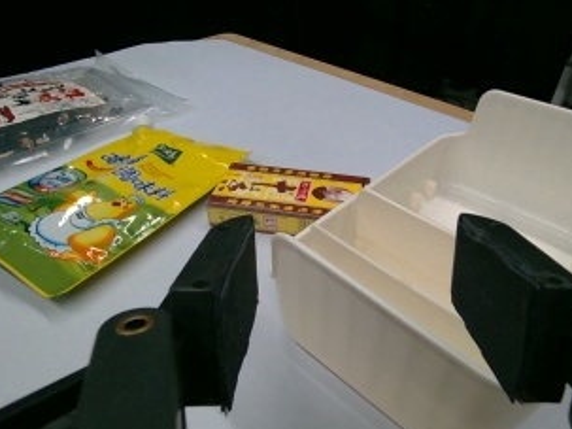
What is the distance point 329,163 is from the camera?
40.0 cm

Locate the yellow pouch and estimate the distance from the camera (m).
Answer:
[91,210], 0.322 m

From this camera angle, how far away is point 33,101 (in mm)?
459

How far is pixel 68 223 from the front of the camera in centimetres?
30.9

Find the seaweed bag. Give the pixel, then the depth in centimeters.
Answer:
[14, 110], 43.8 centimeters

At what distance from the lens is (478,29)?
1.929 meters

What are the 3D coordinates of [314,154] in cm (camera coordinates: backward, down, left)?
(-41.3, -6.1, -2.9)

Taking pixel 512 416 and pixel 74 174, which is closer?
pixel 512 416

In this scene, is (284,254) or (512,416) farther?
(284,254)

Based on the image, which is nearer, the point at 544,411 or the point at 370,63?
the point at 544,411

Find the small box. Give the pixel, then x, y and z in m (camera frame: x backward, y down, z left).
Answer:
(286,193), at (-0.323, -0.016, -0.001)

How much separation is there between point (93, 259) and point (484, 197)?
0.305 metres

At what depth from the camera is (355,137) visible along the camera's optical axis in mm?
439

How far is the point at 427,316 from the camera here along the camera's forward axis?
19.3 cm

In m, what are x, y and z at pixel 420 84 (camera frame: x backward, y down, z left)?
(-1.965, -0.640, -0.659)

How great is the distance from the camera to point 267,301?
0.887 ft

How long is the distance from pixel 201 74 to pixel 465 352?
0.516 meters

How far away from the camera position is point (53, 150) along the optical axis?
428 mm

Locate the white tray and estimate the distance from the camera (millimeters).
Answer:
(374, 308), 155 millimeters

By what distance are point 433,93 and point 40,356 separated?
7.308 ft

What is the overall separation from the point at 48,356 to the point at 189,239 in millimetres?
116
